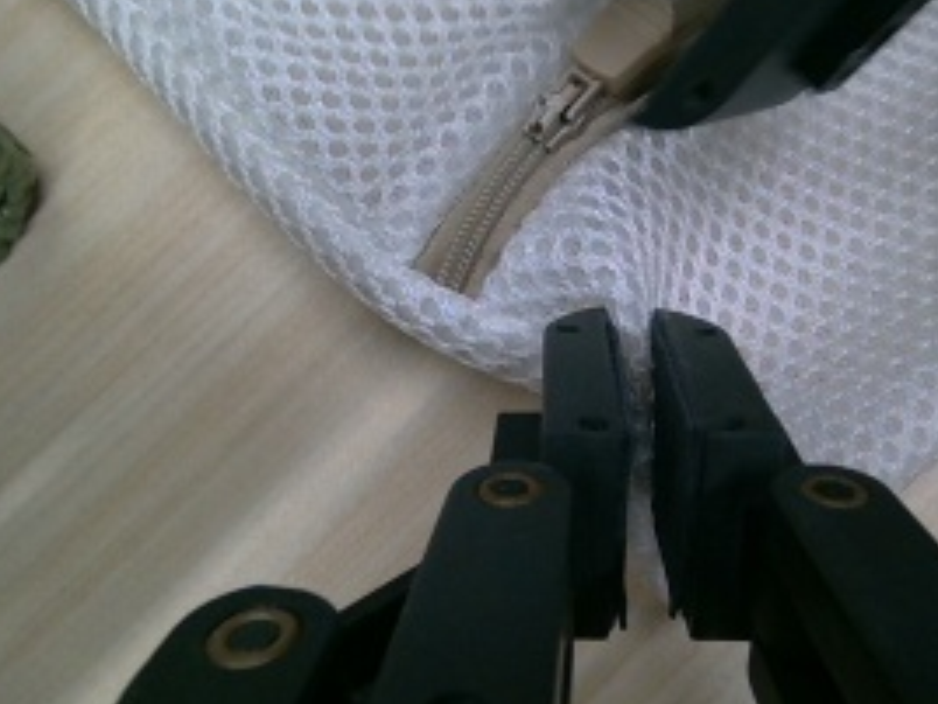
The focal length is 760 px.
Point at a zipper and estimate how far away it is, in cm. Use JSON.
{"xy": [628, 43], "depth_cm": 10.2}
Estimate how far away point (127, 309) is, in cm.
11.6
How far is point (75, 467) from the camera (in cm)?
11.3
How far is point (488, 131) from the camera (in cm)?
10.6
